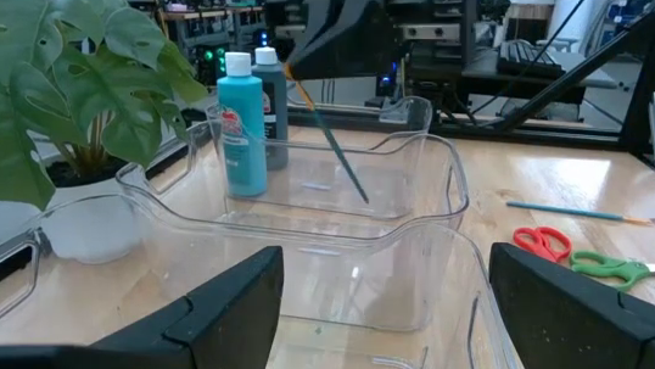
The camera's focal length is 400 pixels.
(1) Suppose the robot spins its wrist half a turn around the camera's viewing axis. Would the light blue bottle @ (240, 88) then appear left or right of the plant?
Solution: left
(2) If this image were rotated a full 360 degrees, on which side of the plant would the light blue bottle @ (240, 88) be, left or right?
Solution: right
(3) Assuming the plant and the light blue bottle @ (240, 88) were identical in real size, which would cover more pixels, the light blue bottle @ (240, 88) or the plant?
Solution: the plant
